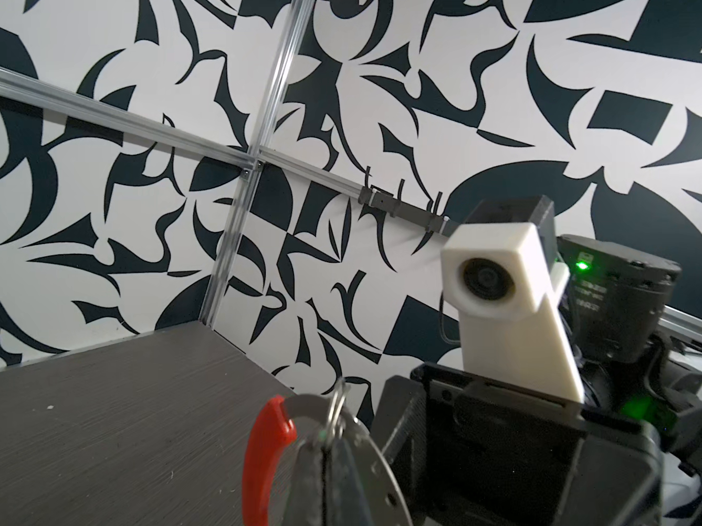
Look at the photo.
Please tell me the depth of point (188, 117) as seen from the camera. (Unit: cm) 68.2 cm.
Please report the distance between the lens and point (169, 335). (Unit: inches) 31.0 in.
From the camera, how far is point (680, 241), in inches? 23.6 in.
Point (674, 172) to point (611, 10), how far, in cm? 27.2 cm.
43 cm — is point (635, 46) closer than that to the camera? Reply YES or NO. NO.
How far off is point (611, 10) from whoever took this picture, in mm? 620 mm.
